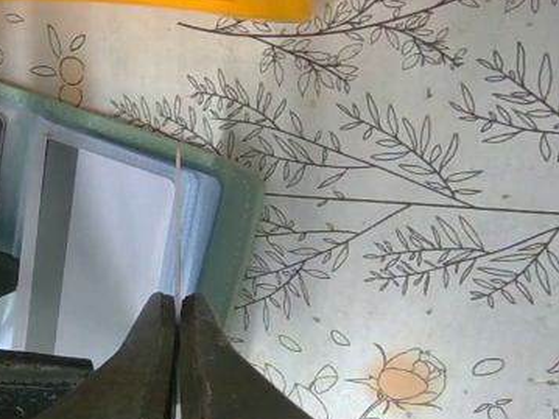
The surface at (382, 86) is at a depth of 18.0 centimetres.
Looking at the surface at (217, 239) and the surface at (491, 150), what sits nearer the lens is the surface at (491, 150).
In camera coordinates, the surface at (59, 183) has a depth of 21.1 centimetres.
The actual distance between the surface at (447, 391) and the surface at (268, 366) is close to 5.2 centimetres.
Looking through the camera, the surface at (10, 92) is about 21.6 centimetres away.
